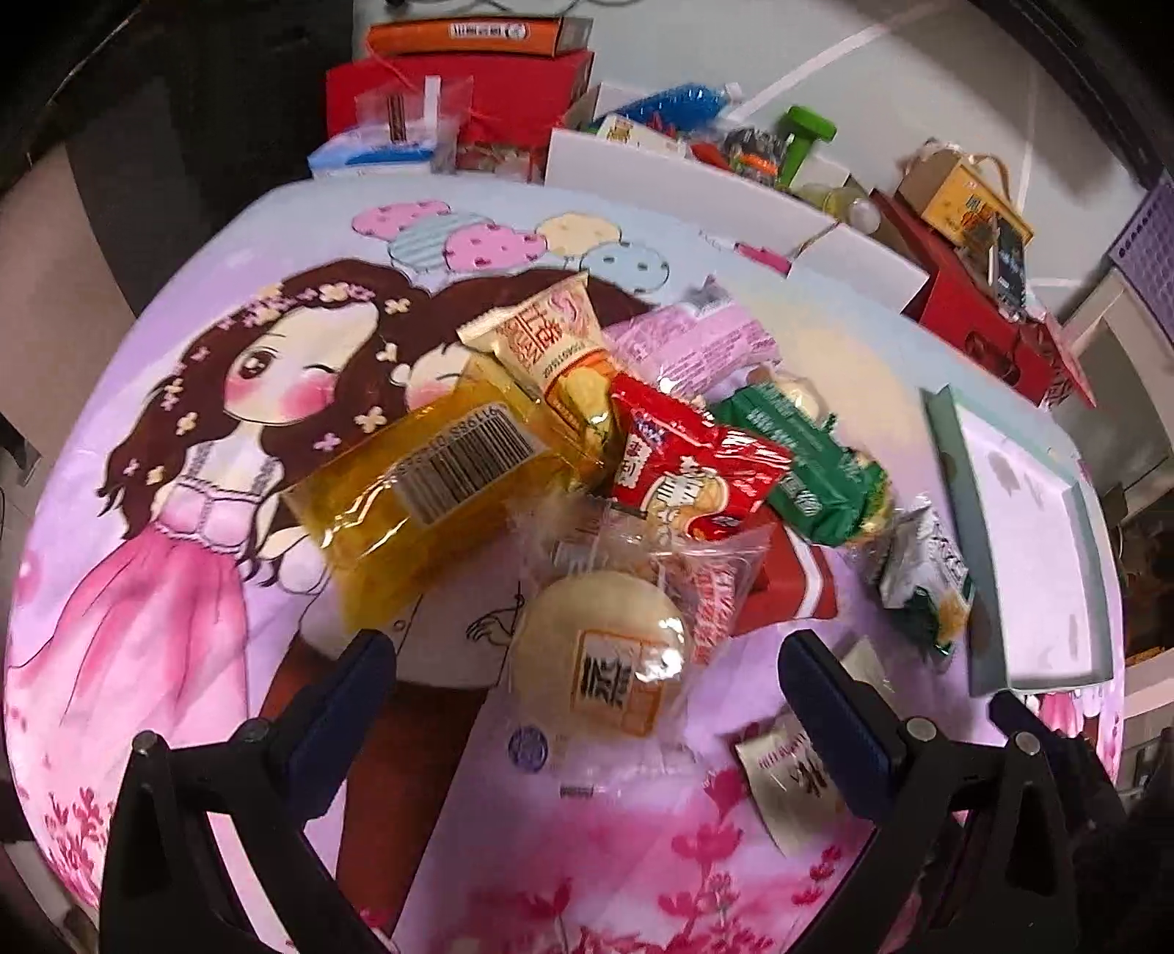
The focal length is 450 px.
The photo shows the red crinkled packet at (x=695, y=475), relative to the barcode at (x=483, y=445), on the right.
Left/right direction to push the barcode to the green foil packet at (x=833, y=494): right.
